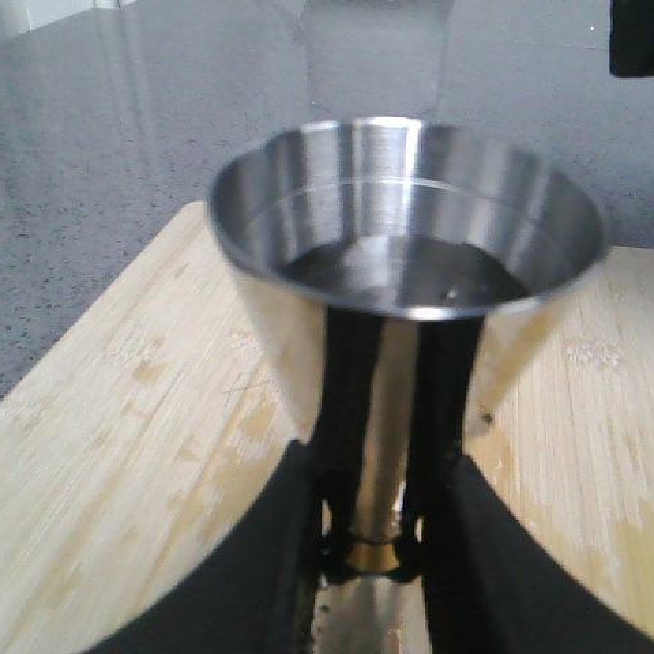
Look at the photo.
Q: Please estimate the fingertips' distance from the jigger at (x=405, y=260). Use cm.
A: 4.1 centimetres
